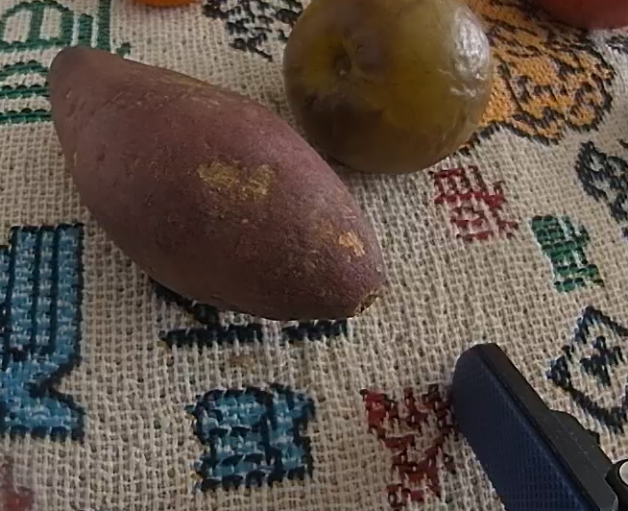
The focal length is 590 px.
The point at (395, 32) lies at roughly 11 cm from the camera.
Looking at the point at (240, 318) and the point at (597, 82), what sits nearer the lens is the point at (240, 318).
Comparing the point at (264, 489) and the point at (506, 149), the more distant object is the point at (506, 149).
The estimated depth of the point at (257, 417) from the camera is 11 cm.
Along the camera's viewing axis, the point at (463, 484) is 11 cm out.
